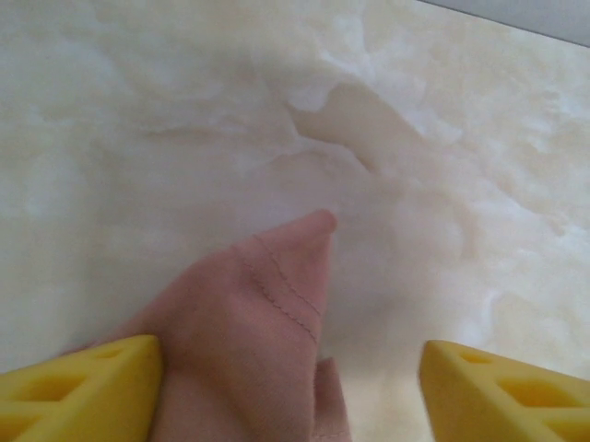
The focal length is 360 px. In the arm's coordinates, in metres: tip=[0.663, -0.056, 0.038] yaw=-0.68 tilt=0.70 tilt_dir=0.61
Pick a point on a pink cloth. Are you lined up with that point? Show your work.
Pink cloth: at (236, 324)
Spot straight below the gripper: (292, 356)
Error right in the image ≈ -0.015 m
Error up in the image ≈ 0.009 m
Image right, in the arm's axes = (cos(yaw), sin(yaw)) = (cos(-0.68), sin(-0.68)) = (0.778, -0.629)
Image up, in the arm's axes = (-sin(yaw), cos(yaw)) = (0.629, 0.778)
Move = error right · image right + error up · image up = -0.015 · (0.778, -0.629) + 0.009 · (0.629, 0.778) = (-0.006, 0.016) m
New position = tip + move = (0.663, -0.056) + (-0.006, 0.016) = (0.657, -0.040) m
Distance to move = √((-0.006)² + 0.016²) = 0.017 m
Lined up (within 0.02 m)? 0.017 < 0.02, so yes
